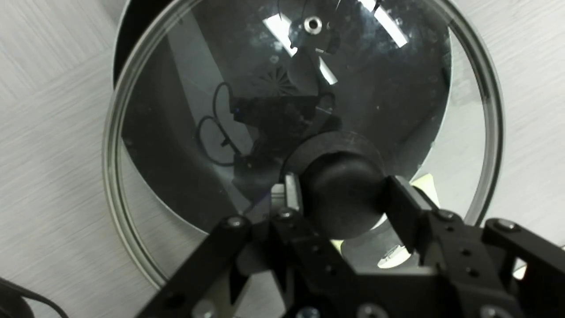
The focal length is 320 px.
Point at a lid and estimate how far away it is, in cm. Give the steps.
Location: (254, 76)
Edges: (103, 155), (495, 79)
Span in the image = √((495 − 103)² + (155 − 79)²) = 399 px
True span ≈ 24.5 cm
Distance = focal length × true span ÷ span in the image = 320 × 24.5 ÷ 399 = 19.6 cm
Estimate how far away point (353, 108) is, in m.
0.203
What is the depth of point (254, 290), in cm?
41.4
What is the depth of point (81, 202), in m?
0.327
